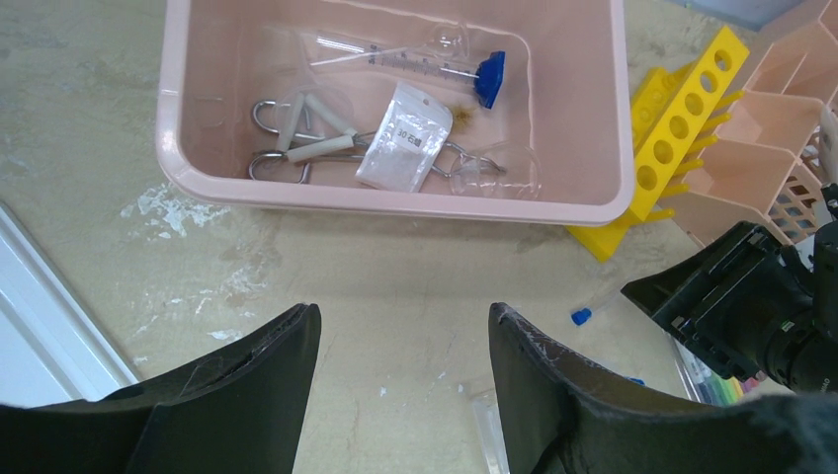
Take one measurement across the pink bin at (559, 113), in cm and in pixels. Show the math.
Real span ≈ 28.8 cm
Edges: (157, 112), (628, 112)
Span in the image = 628 − 157 = 471 px
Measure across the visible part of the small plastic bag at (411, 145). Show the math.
Real span ≈ 5.7 cm
Edges: (378, 130), (436, 157)
Span in the image = √((436 − 378)² + (157 − 130)²) = 64 px
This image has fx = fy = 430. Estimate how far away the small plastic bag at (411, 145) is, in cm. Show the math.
Depth = focal length × real span ÷ span in the image = 430 × 5.7 ÷ 64 = 38.3 cm
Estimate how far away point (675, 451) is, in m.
0.046
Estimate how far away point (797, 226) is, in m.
0.477
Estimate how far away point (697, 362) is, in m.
0.454
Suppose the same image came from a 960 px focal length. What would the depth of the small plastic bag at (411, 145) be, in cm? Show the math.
Depth = focal length × real span ÷ span in the image = 960 × 5.7 ÷ 64 = 85.5 cm
